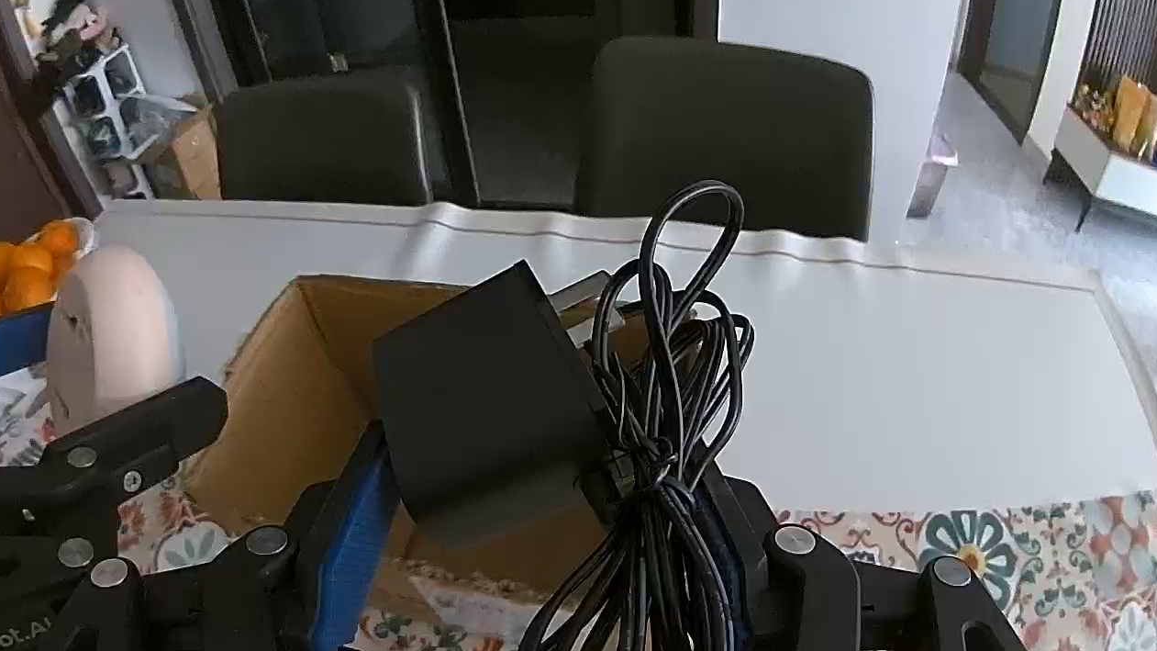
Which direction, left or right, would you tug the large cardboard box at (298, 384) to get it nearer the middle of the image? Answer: right
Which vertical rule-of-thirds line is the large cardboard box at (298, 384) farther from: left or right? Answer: right
